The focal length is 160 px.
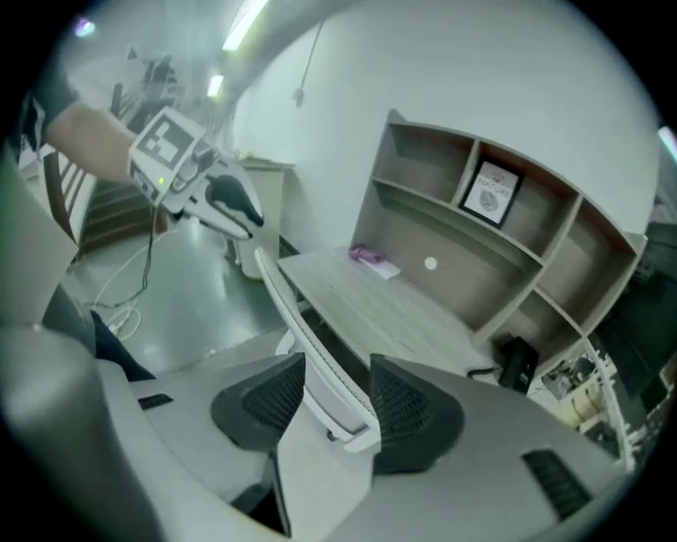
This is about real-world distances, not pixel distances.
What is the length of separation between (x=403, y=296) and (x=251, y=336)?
77.7 cm

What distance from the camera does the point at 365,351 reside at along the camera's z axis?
1.186ft

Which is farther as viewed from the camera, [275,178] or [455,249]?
[275,178]

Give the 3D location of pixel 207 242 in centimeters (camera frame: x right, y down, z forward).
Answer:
(-130.5, -31.9, 130.8)

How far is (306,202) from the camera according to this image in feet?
3.625

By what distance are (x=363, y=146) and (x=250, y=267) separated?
1.010 m

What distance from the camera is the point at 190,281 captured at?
902 millimetres

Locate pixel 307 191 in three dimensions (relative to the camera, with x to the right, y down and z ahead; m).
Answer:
(-0.227, -0.611, 1.066)

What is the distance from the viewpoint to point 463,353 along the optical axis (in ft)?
1.298

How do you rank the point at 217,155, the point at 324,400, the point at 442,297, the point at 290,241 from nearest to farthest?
the point at 217,155
the point at 324,400
the point at 442,297
the point at 290,241

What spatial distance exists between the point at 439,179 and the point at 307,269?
59.4 centimetres

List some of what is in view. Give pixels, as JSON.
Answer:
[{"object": "framed card", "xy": [492, 194]}, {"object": "rail", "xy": [285, 307]}]

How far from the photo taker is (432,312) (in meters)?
0.528

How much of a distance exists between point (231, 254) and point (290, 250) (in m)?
0.537

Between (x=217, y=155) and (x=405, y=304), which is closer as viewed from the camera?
(x=217, y=155)

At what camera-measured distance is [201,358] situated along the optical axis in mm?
579

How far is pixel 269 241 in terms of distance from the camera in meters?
0.998

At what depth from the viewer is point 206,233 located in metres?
1.443
